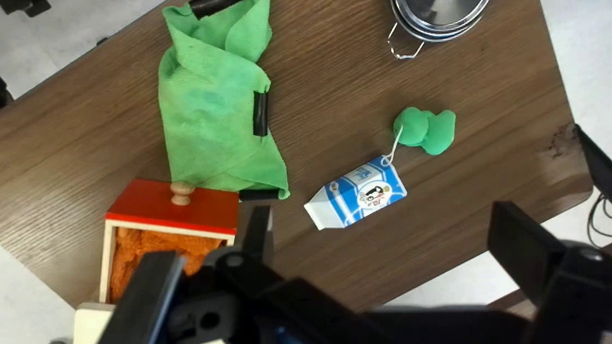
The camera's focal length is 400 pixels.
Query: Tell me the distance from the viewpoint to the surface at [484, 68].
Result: 42.9 centimetres
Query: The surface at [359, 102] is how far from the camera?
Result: 43.3 centimetres
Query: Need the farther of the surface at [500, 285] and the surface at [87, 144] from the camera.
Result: the surface at [500, 285]
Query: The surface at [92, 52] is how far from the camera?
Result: 39.1 centimetres
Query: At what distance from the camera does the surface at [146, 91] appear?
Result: 40.9 centimetres
